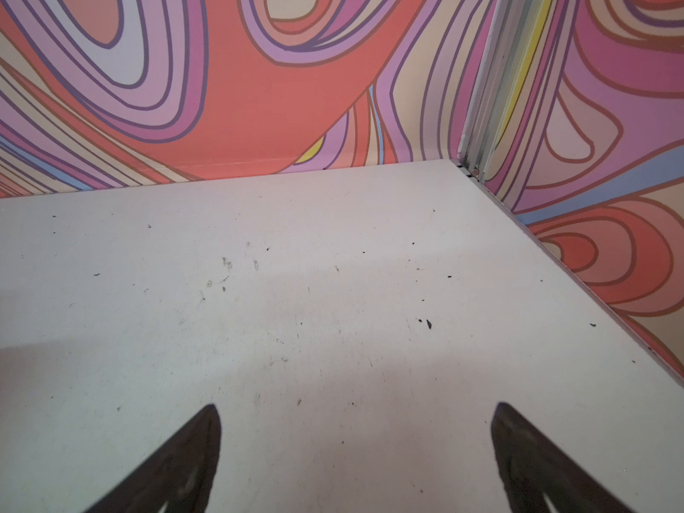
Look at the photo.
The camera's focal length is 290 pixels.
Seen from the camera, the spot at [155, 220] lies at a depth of 314mm.
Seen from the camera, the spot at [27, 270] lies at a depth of 262mm.
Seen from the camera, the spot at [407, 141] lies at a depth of 434mm.
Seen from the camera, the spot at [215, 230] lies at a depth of 302mm.
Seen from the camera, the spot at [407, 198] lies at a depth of 344mm.
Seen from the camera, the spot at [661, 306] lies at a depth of 242mm.
